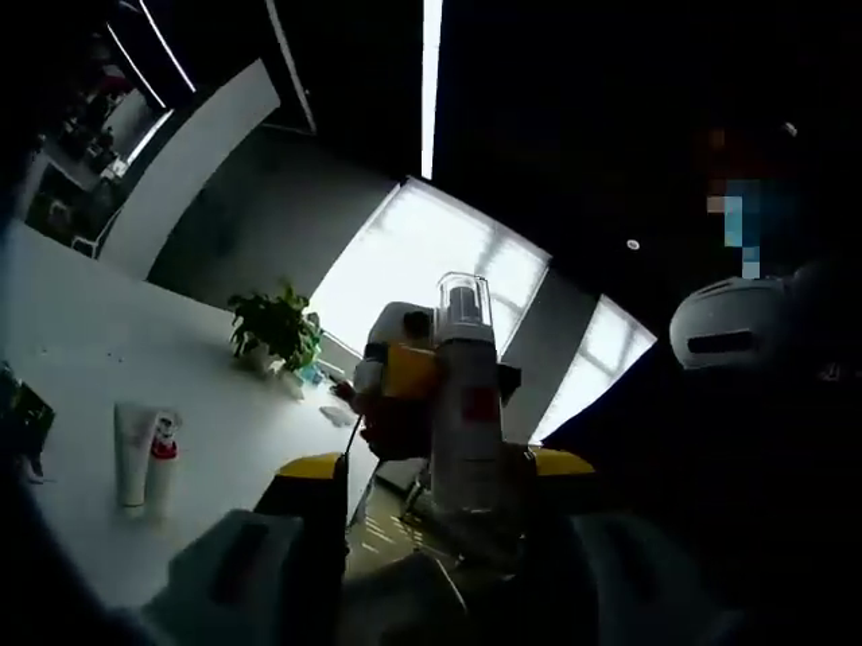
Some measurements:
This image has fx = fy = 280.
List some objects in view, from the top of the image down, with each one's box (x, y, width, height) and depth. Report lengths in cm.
1. white red bottle: [431, 273, 73, 241]; 11.4 cm
2. green potted plant: [228, 281, 93, 92]; 90.2 cm

